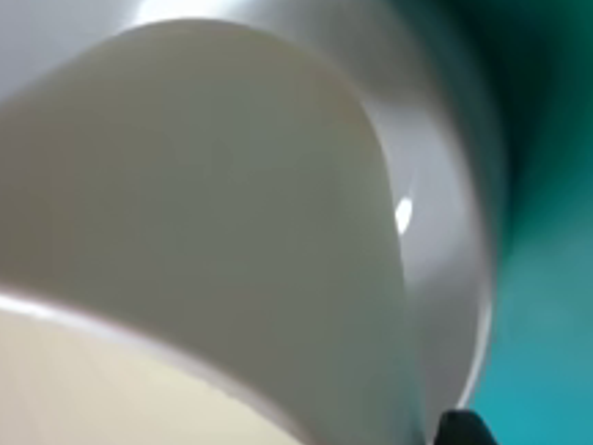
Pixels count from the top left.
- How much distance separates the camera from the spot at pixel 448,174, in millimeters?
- The depth is 140 mm.
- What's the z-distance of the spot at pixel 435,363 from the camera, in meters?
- About 0.150 m.
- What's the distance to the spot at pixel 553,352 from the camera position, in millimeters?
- The camera is 190 mm from the spot at pixel 553,352.
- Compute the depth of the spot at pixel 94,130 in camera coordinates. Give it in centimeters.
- Around 8.7 cm.
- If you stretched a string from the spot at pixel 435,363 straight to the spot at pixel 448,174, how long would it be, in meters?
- Just about 0.033 m.
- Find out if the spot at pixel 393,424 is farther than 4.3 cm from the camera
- Yes.
